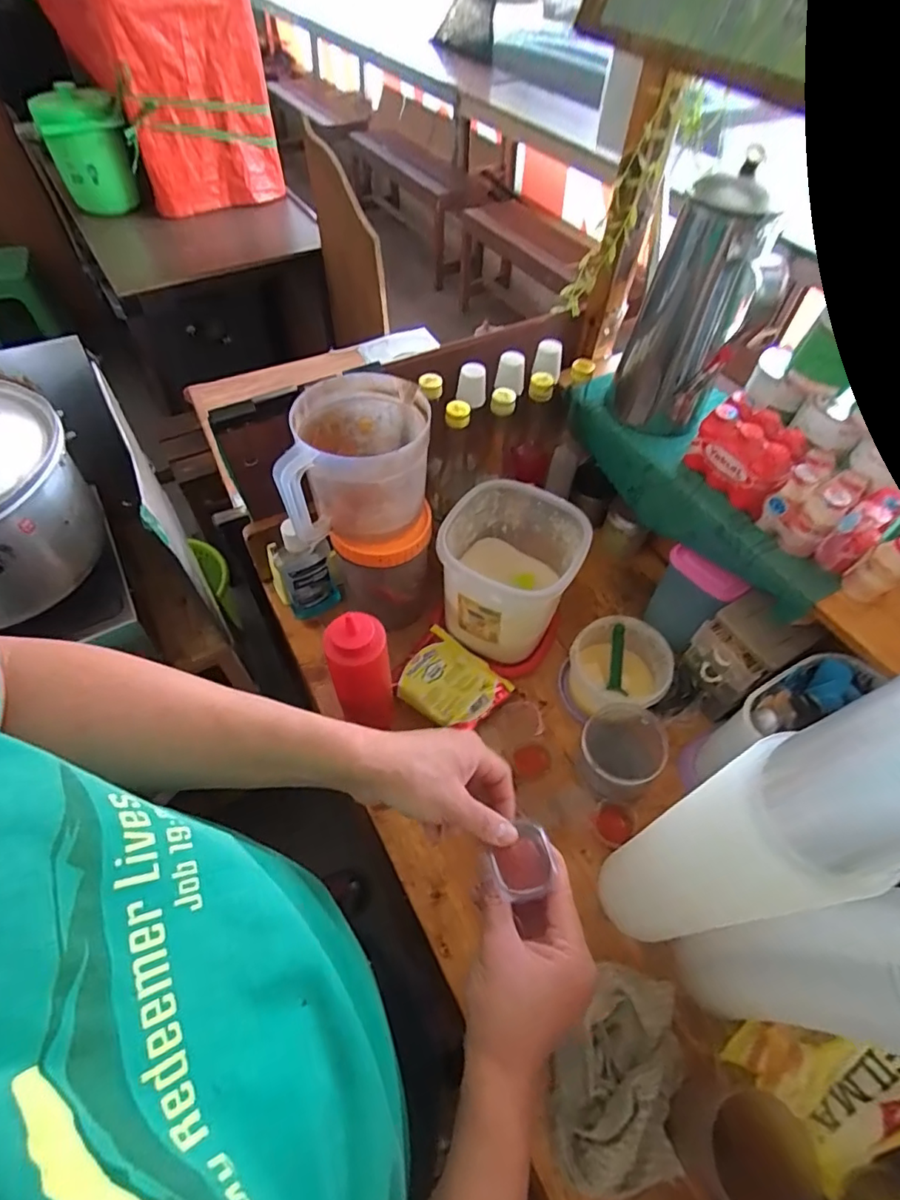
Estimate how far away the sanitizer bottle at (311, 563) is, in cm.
72.0
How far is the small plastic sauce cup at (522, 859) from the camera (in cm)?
39.6
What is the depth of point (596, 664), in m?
0.64
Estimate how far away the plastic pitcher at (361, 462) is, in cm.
61.2
